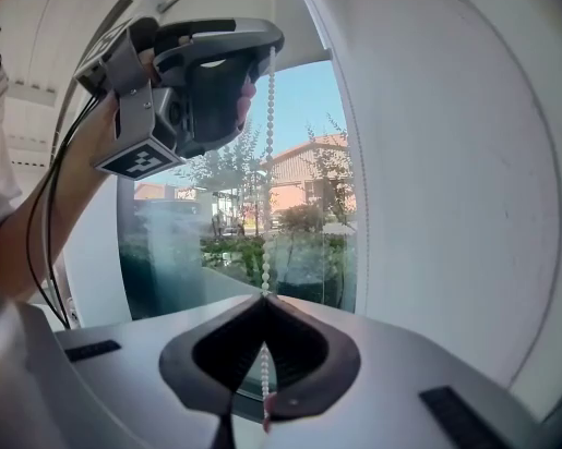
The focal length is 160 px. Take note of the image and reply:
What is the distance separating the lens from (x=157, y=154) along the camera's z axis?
0.367 ft

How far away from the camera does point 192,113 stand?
0.118 m

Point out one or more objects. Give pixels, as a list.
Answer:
- white bead chain [270, 150]

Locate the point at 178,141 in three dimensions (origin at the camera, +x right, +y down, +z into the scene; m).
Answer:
(-0.092, -0.075, 0.121)

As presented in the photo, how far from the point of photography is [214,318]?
0.073m

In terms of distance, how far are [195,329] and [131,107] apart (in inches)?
6.38

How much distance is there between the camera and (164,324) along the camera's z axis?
0.060 m

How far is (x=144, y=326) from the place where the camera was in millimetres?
55

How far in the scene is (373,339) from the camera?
0.058m

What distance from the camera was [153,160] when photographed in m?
0.117

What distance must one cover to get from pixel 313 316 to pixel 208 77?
0.652ft

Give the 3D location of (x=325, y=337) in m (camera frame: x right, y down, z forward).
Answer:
(0.020, 0.048, 0.063)

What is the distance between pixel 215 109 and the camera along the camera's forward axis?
0.124 m
